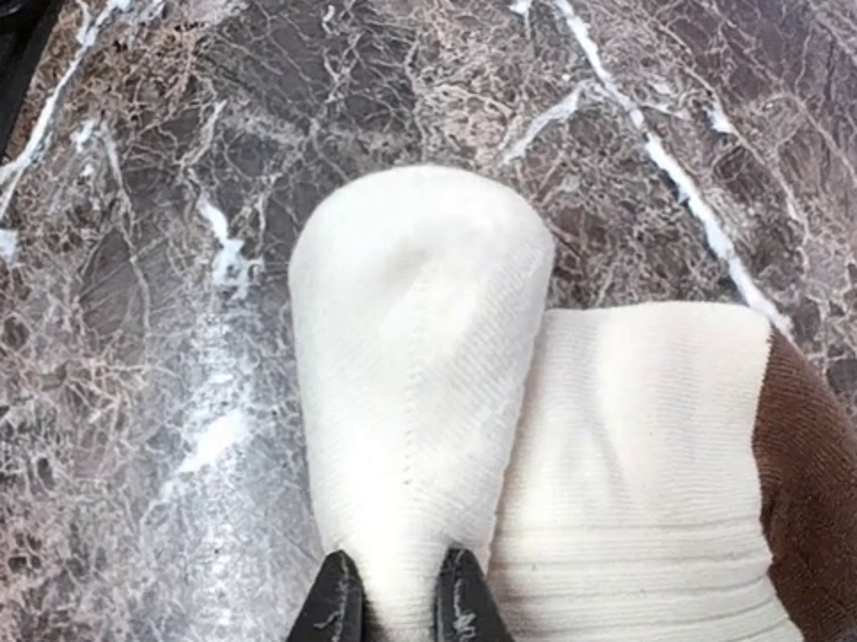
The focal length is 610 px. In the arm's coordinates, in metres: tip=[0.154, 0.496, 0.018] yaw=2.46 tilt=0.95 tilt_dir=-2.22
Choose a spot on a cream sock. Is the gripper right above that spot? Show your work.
Cream sock: pixel (644, 502)
Where the gripper would land: (402, 580)
Error right in the image: about 0.045 m
Error up in the image: about 0.012 m
Image right, in the arm's axes = (cos(yaw), sin(yaw)) = (cos(2.46), sin(2.46)) = (-0.777, 0.630)
Image up, in the arm's axes = (-sin(yaw), cos(yaw)) = (-0.630, -0.777)
Move = error right * image right + error up * image up = 0.045 * (-0.777, 0.630) + 0.012 * (-0.630, -0.777) = (-0.043, 0.019) m
Target = tip + move = (0.154, 0.496) + (-0.043, 0.019) = (0.111, 0.515) m
Length of the move = sqrt((-0.043)^2 + 0.019^2) = 0.047 m
Lined up (within 0.02 m)? 0.047 >= 0.02, so no
